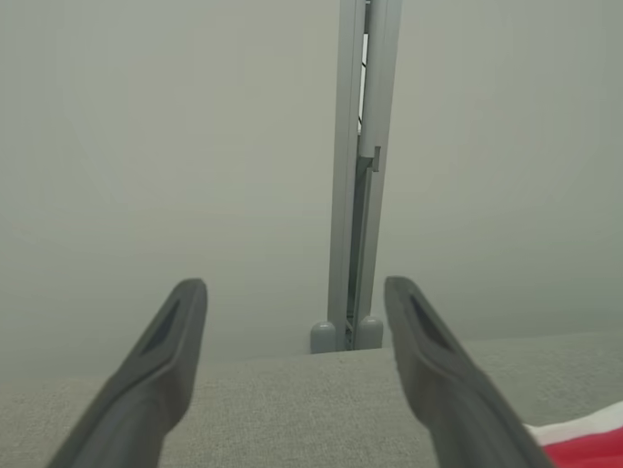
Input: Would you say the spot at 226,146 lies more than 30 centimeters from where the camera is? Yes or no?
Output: yes
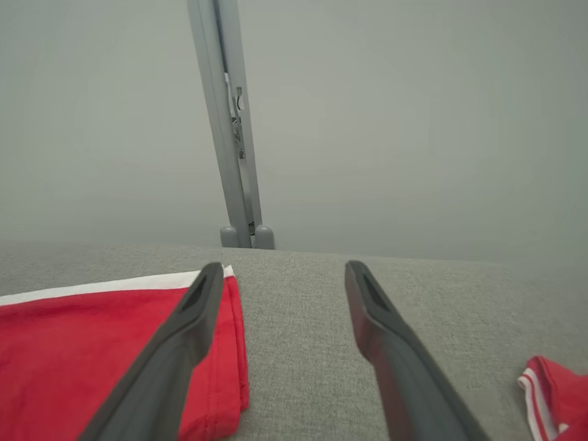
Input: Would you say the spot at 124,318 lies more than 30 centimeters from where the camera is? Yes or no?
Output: no
